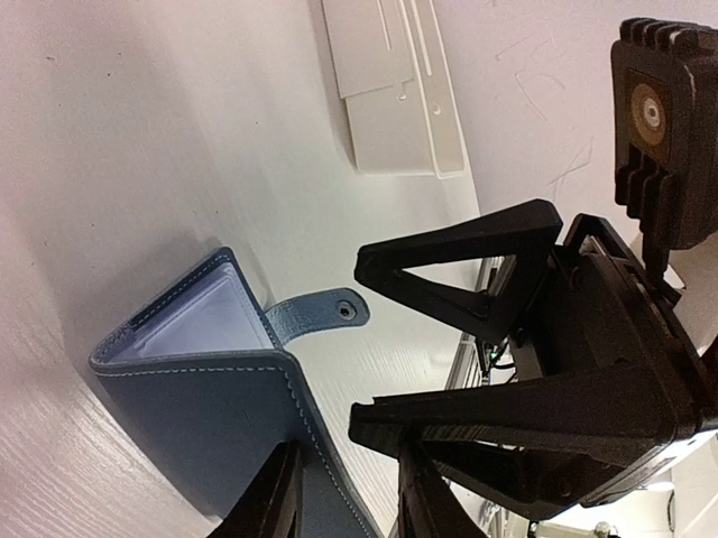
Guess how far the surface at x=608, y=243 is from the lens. roughly 12.6 cm
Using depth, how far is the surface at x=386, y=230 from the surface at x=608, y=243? roughly 20.1 cm
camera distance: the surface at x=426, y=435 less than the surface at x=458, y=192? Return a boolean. true
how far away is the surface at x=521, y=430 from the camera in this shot roughly 7.5 cm
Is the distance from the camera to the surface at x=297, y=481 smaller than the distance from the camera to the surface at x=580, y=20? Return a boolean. true
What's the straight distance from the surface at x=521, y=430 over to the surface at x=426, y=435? roughly 2.3 cm
